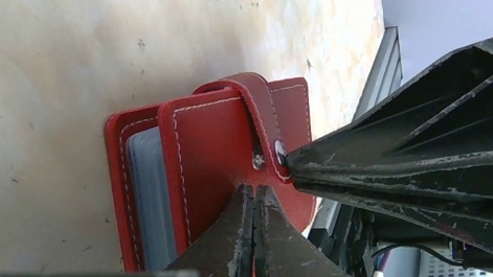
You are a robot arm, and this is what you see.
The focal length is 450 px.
1. Say whether the red card holder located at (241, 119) is less than 5.9 cm from the pincer tips. True or false?
true
